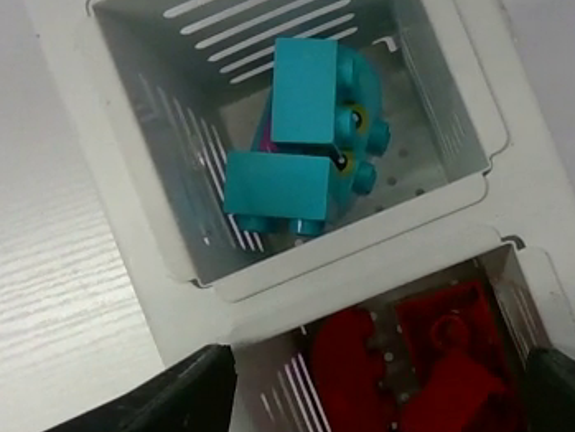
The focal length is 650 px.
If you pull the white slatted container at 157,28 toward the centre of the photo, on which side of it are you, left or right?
Right

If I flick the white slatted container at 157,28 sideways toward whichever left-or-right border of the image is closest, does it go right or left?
Left

